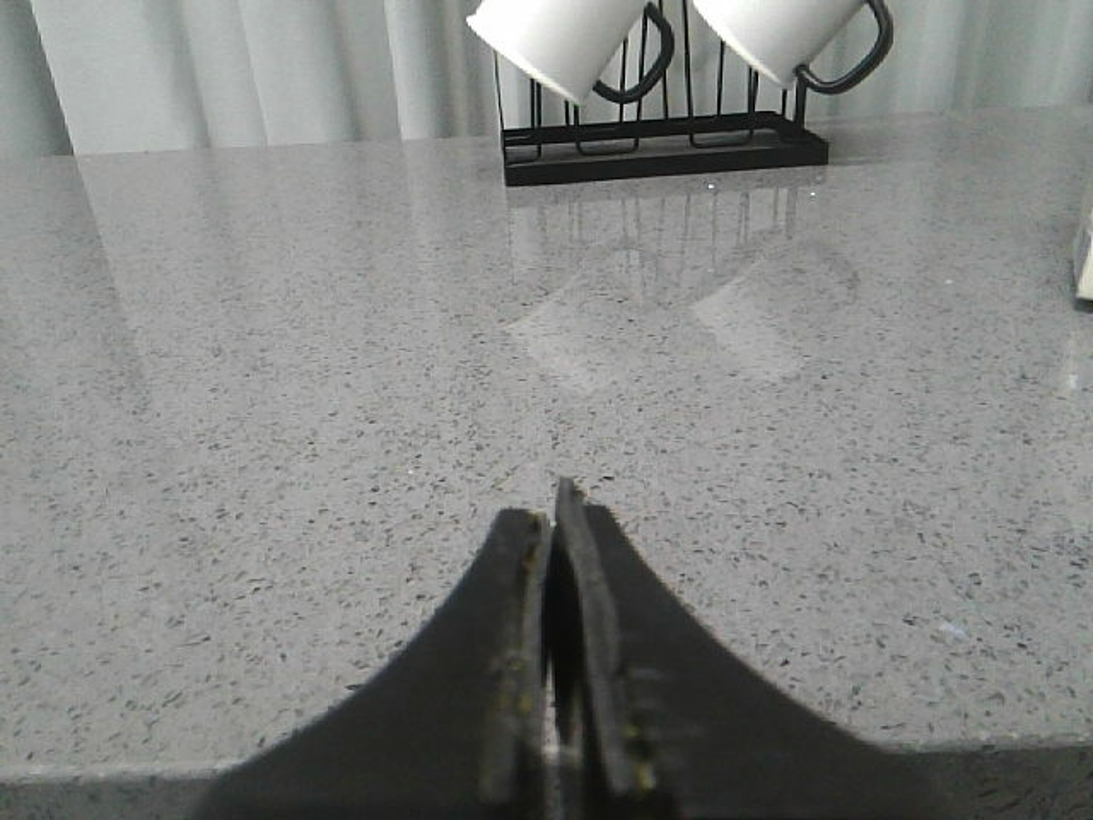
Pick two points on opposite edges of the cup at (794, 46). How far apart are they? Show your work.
True size ≈ 9.8 cm
Endpoints: (730, 46), (890, 46)
Size in pixels = 890 − 730 = 160 px
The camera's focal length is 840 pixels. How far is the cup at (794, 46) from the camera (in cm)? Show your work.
Distance from the camera = focal length × true size / size in pixels = 840 × 9.8 / 160 = 51.5 cm
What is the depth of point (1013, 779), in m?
0.173
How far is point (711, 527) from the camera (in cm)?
23.8
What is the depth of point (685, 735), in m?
0.064
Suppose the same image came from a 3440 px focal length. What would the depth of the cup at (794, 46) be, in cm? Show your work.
Distance from the camera = focal length × true size / size in pixels = 3440 × 9.8 / 160 = 210.7 cm
